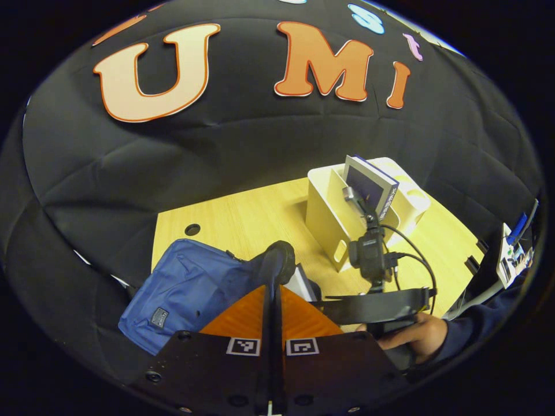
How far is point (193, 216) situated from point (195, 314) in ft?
1.411

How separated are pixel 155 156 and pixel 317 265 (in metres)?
0.584

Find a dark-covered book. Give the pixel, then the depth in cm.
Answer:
[372, 184], 40.0 cm

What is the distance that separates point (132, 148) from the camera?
375mm

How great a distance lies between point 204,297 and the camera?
30.4 centimetres

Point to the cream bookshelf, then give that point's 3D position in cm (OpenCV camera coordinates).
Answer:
(337, 219), at (13.6, 2.8, 40.3)

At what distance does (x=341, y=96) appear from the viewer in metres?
0.482

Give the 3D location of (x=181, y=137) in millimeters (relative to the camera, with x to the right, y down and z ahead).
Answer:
(-264, -225, 429)

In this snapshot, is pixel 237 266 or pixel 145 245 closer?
pixel 237 266

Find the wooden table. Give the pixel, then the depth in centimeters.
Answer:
(244, 219), 61.3 centimeters

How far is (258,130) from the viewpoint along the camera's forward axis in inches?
19.92

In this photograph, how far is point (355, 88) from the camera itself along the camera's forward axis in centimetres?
46.1

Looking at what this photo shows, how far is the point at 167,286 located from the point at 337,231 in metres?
0.400

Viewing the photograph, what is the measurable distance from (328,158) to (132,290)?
110.4cm

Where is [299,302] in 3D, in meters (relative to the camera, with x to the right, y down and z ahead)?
(0.016, 0.073, 0.111)

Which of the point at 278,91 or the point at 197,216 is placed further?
the point at 197,216

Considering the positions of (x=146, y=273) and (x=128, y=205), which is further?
(x=146, y=273)

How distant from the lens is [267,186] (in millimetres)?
742

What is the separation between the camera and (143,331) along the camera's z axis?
19.6 cm

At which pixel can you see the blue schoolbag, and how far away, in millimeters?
(187, 288), 305 millimeters

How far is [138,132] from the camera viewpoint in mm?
352
